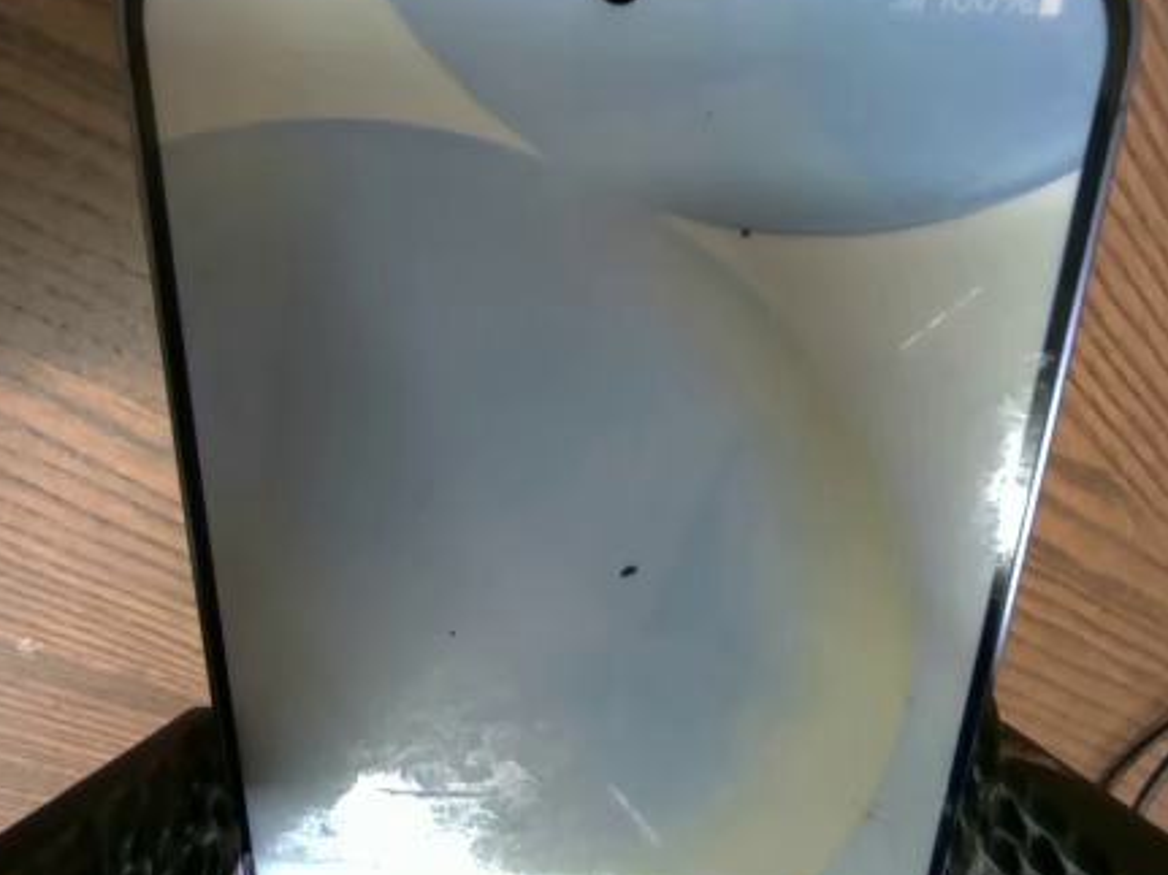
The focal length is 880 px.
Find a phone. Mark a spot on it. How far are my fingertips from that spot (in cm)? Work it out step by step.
Where the fingertips would meet: at (601, 760), depth: about 9.5 cm
Phone: at (621, 228), depth: about 6.6 cm
Ahead = object depth - fingertip depth = 6.6 - 9.5 = -2.9 cm
Right of the fingertips: about 0.2 cm
Down from the fingertips: about -5.0 cm
Distance = sqrt(ahead^2 + right^2 + down^2) = sqrt((-2.9)^2 + 0.2^2 + (-5.0)^2) = 5.8 cm
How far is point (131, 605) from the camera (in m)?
0.194
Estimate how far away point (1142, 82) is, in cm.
16.8
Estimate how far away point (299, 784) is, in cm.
8.5
